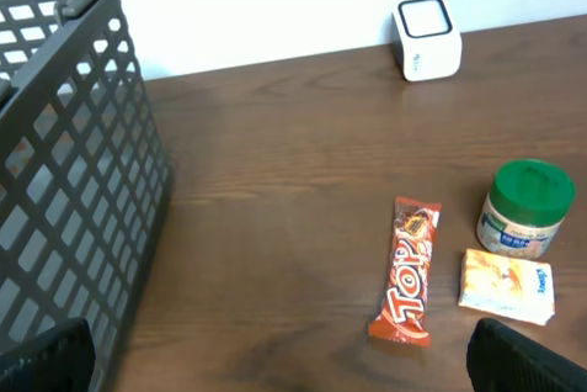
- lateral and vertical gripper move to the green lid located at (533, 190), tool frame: 23.2cm to the right; 8.1cm down
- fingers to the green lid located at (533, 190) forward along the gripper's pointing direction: 25.6cm
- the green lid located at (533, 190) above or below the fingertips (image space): above
